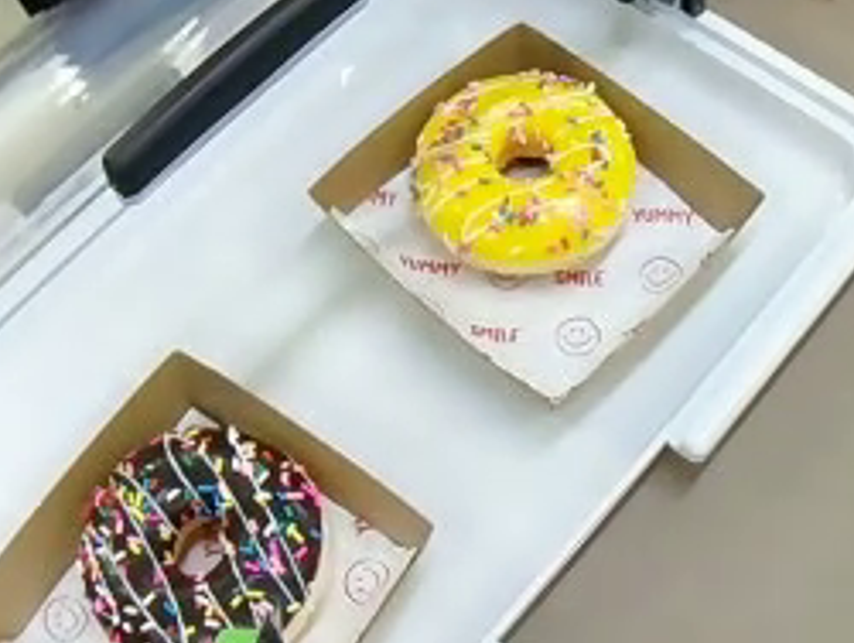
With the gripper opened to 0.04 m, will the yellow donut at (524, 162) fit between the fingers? no
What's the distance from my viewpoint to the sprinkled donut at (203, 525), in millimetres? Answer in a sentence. The camera is separated from the sprinkled donut at (203, 525) by 422 mm.
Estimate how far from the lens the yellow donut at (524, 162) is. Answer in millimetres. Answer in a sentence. The z-distance from the camera to the yellow donut at (524, 162) is 519 mm.
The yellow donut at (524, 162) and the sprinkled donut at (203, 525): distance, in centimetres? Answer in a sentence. The Euclidean distance from the yellow donut at (524, 162) to the sprinkled donut at (203, 525) measures 20 cm.
